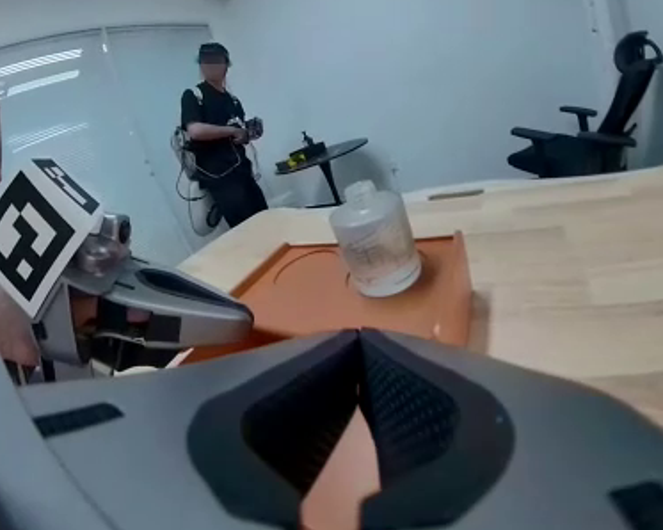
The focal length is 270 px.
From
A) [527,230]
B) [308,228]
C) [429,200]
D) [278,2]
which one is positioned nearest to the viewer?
[527,230]

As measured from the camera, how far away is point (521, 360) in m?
0.199

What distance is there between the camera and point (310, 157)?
1.976 metres

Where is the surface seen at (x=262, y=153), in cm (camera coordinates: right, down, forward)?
(-78.4, -118.6, 274.3)

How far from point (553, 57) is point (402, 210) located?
201.3 cm

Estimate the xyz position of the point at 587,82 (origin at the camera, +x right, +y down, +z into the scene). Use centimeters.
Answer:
(166.3, -107.6, 101.5)

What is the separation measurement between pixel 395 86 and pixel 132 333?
2.187 m

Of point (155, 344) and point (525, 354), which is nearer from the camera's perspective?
point (155, 344)

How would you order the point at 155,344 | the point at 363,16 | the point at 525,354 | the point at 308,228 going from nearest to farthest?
the point at 155,344 < the point at 525,354 < the point at 308,228 < the point at 363,16

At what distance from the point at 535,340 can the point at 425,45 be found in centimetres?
207.1

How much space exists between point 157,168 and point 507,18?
2.855 meters

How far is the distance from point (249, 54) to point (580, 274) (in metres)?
3.015

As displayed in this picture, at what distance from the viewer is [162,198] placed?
2.011 meters

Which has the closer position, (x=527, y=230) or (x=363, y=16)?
(x=527, y=230)

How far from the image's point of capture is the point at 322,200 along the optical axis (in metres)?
2.697

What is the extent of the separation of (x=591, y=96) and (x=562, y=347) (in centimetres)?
204.8

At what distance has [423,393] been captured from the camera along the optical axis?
86 millimetres

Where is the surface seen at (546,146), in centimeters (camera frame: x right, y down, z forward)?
(106.5, -53.2, 99.4)

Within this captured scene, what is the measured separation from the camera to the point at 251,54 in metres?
2.099

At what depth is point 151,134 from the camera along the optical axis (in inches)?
72.42

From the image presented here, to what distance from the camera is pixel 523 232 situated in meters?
0.327

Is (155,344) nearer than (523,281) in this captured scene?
Yes

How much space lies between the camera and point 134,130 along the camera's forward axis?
5.661 feet
